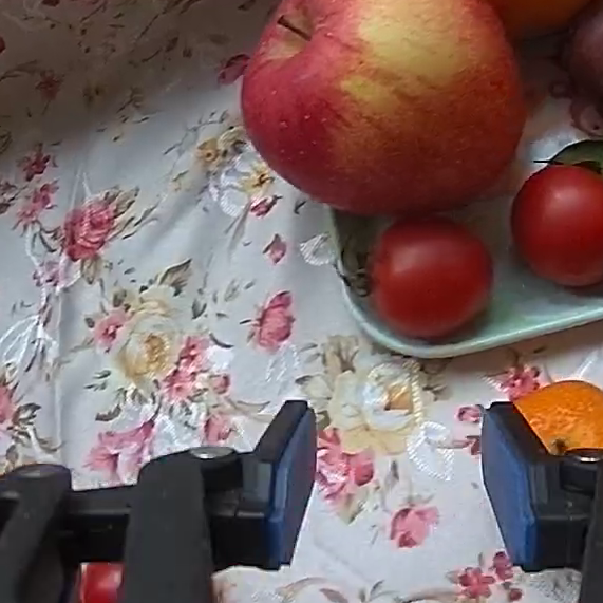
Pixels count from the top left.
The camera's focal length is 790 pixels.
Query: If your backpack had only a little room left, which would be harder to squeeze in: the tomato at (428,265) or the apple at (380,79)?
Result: The apple
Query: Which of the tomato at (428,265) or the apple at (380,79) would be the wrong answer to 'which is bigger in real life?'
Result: The tomato
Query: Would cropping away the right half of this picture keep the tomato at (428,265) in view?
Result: No
